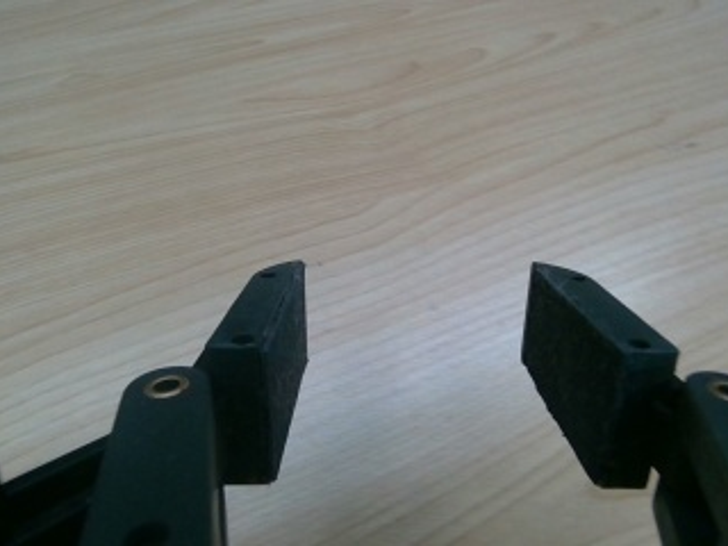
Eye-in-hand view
The distance between the lens and the spot at pixel 378,210 is 21.0 cm.
Of the spot at pixel 478,319 and the spot at pixel 660,158, the one in front from the camera's view is the spot at pixel 478,319.
Between the spot at pixel 433,42 and the spot at pixel 203,242, the more distant from the lens is the spot at pixel 433,42.
